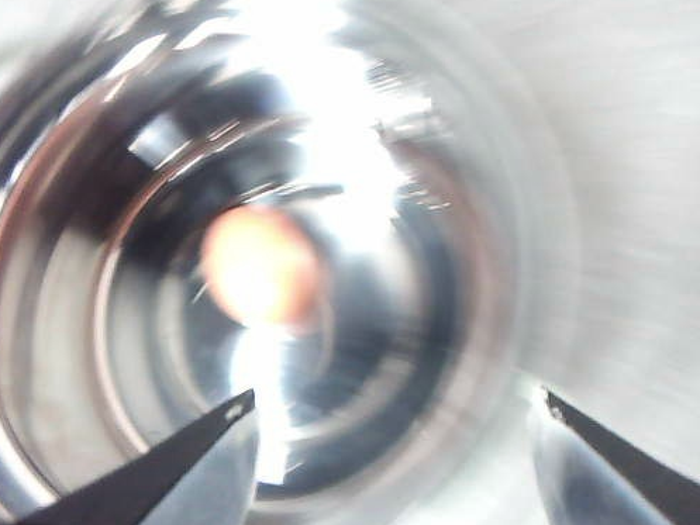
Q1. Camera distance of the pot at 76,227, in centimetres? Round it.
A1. roughly 29cm

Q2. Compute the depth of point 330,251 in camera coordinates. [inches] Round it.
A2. roughly 13in

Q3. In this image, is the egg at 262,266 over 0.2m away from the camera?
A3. yes

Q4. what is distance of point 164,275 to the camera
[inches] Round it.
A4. roughly 13in

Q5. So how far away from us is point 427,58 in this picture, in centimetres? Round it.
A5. roughly 25cm

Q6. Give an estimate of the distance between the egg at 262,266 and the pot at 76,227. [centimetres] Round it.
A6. roughly 9cm

